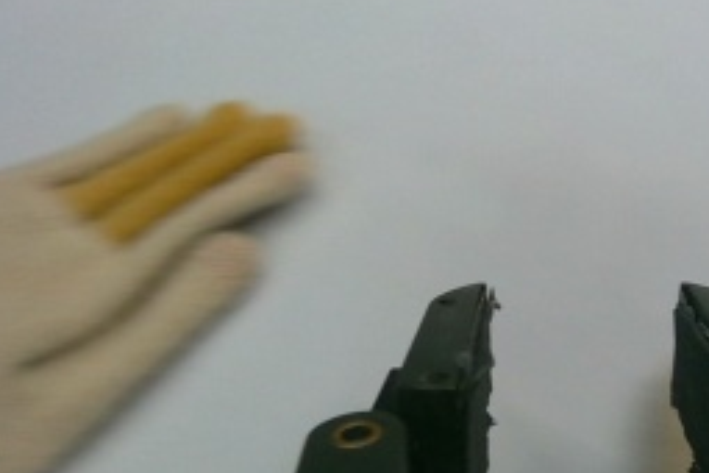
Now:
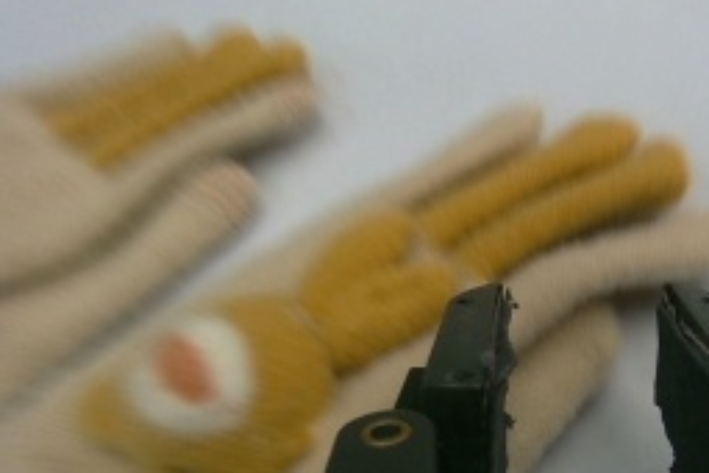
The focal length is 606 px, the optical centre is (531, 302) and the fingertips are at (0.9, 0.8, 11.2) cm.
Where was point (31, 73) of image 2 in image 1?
[41, 159]
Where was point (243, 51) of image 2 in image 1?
[244, 129]
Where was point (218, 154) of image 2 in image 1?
[222, 223]
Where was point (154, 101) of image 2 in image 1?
[160, 176]
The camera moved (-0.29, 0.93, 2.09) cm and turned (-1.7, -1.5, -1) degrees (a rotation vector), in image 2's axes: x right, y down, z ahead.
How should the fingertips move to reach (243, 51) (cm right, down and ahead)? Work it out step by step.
Same point in image 1: (244, 129)
Lens distortion: small
Corrected for the turn = (244, 129) rotated by (1.7, 1.5, 1) degrees = (264, 107)
Parallax in y = 107 − 51 = 56 px
Pixels from centre = 107 − 302 = -195 px
Depth = (focal length × move down − pixels from centre × move ahead) / parallax = (606 × 0.93 − (-195) × 2.09) / 56 = (563.58 − (-407.55)) / 56 = 971.13 / 56 = 17.3 cm
Right of the camera ≈ -8.4 cm
Down from the camera ≈ -7.3 cm
From the fingertips = (right, down, depth) − fingertips = (-8.4, -7.3, 17.3) − (0.9, 0.8, 11.2) = (-9.3, -8.1, 6.1) cm
Between the fingers? no
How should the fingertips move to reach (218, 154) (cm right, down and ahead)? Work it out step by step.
Same point in image 1: (222, 223)
Lens distortion: small
Corrected for the turn = (222, 223) rotated by (1.7, 1.5, 1) degrees = (242, 201)
Parallax in y = 201 − 154 = 47 px
Pixels from centre = 201 − 302 = -101 px
Depth = (focal length × move down − pixels from centre × move ahead) / parallax = (606 × 0.93 − (-101) × 2.09) / 47 = (563.58 − (-211.09)) / 47 = 774.67 / 47 = 16.5 cm
Right of the camera = (x − centre x) × depth / focal length = (218 − 531) × 16.5 / 606 = -8.5 cm
Down from the camera = (y − centre y) × depth / focal length = (154 − 302) × 16.5 / 606 = -4.0 cm
From the fingertips = (right, down, depth) − fingertips = (-8.5, -4.0, 16.5) − (0.9, 0.8, 11.2) = (-9.4, -4.8, 5.3) cm
Between the fingers? no
